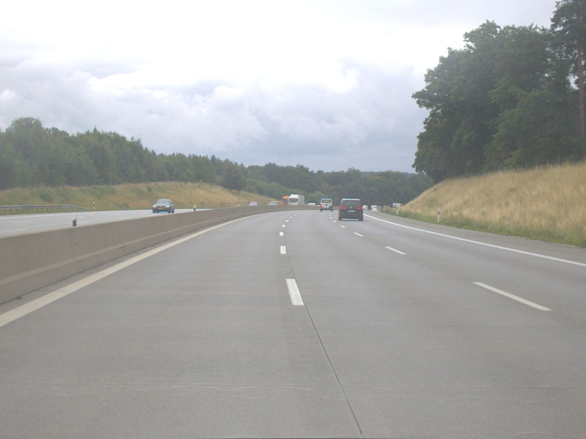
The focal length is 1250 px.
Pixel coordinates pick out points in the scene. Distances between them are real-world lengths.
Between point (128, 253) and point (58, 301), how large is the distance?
13.3 meters

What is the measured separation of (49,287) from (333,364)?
32.8ft

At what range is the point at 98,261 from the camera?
26388mm

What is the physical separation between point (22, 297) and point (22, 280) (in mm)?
359

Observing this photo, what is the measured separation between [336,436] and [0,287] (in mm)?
9954

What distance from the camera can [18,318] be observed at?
15572 mm

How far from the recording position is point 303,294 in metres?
19.7

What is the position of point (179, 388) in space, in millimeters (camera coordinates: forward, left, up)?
(10013, 908, -1341)

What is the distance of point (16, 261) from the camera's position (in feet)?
61.2

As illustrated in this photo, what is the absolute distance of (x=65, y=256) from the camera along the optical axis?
74.7 ft

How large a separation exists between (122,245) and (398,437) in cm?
2342

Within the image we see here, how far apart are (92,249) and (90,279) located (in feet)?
11.0

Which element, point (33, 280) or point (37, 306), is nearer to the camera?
point (37, 306)

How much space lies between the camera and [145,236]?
3621cm

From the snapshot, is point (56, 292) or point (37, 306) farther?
point (56, 292)

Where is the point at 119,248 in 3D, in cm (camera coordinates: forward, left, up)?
(3019, 417, -70)

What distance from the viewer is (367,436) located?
8.15 meters

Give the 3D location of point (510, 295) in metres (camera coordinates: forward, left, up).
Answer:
(20.14, -3.48, -1.22)

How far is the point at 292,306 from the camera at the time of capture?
17.7 metres

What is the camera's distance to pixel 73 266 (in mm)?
23072
